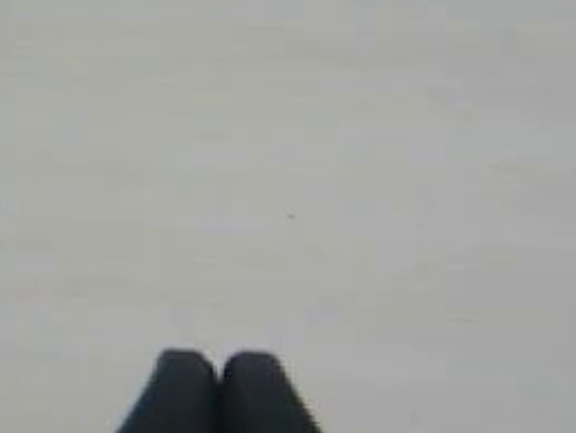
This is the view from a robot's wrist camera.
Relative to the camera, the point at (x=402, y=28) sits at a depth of 56.5 centimetres.
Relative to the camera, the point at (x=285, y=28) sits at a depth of 56.3 centimetres.
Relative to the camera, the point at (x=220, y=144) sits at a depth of 47.7 centimetres.
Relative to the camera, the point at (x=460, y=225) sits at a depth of 43.7 centimetres.
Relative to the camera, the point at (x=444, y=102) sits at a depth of 50.9 centimetres.
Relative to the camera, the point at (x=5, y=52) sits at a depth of 53.8 centimetres.
